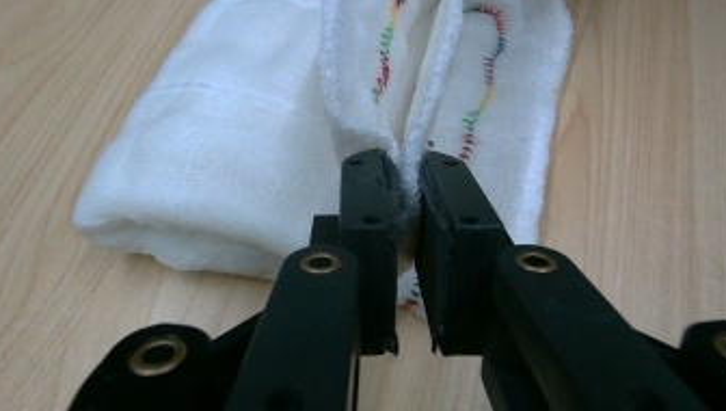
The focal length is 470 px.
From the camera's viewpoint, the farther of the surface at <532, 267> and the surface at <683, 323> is the surface at <683, 323>.
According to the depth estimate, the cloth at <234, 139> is 13.9cm from the camera.
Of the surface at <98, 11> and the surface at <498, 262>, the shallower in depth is the surface at <498, 262>.
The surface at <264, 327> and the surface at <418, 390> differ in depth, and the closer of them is the surface at <264, 327>.
